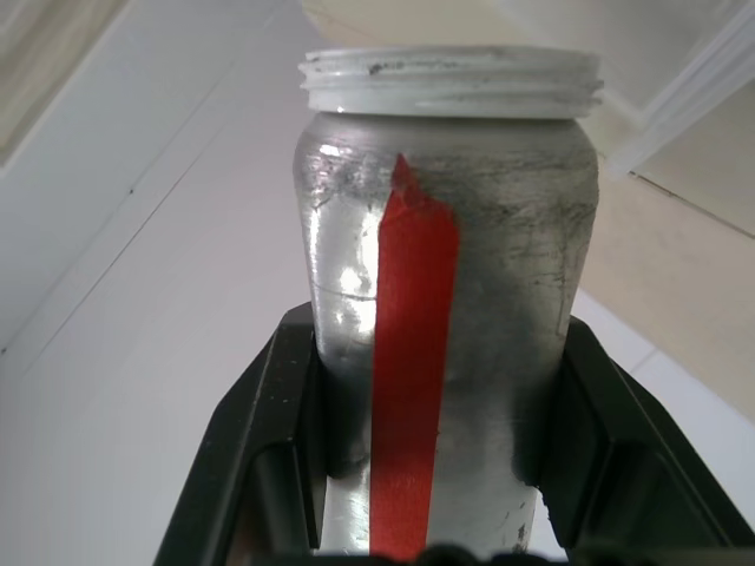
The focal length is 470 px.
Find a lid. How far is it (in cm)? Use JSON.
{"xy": [480, 81], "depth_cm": 5.5}
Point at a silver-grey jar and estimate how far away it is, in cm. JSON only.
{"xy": [517, 177], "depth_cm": 5.7}
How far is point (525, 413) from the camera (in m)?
0.069
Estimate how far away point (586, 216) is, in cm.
6.2
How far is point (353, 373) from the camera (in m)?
0.068
